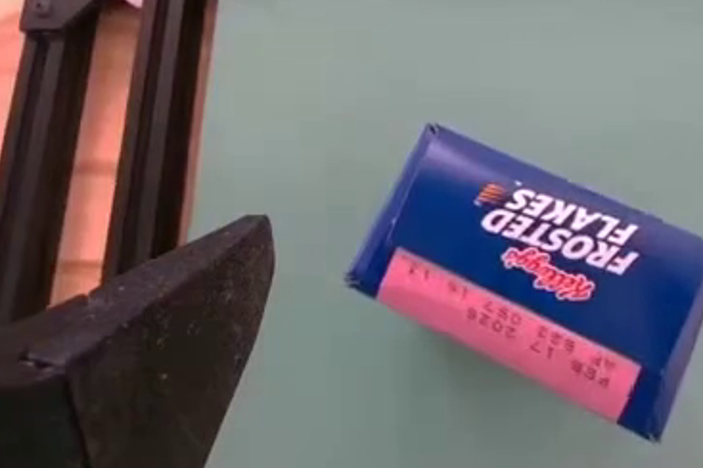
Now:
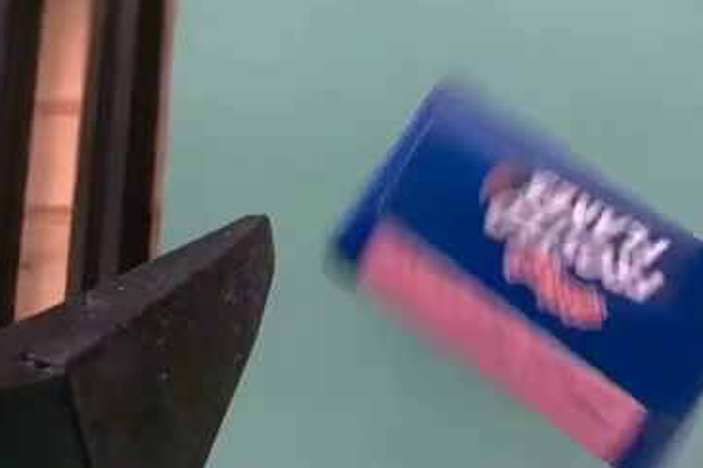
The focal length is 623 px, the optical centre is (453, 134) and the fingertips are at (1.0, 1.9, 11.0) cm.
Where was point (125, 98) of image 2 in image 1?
[158, 157]
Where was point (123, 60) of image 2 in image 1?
[157, 123]
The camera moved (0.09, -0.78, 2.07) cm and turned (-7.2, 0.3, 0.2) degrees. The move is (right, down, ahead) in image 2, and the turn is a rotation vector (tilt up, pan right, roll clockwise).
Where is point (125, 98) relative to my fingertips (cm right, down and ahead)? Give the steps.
Match in image 1: (158, 157)
Lens distortion: small
Without the rotation = (158, 157) rotated by (7.2, -0.3, -0.2) degrees = (153, 80)
Shift in x = 153 - 125 = 28 px
Pixels from centre = 153 - 453 = -300 px
Depth = (focal length * move right - pixels from centre * move ahead) / shift = (623 * 0.09 - (-300) * 2.07) / 28 = (56.07 - (-621)) / 28 = 677.07 / 28 = 24.2 cm
Right of the camera ~ -12.9 cm
Down from the camera ~ -1.4 cm
From the fingertips = (right, down, depth) - fingertips = (-12.9, -1.4, 24.2) - (1.0, 1.9, 11.0) = (-13.9, -3.3, 13.2) cm
Between the fingers? no
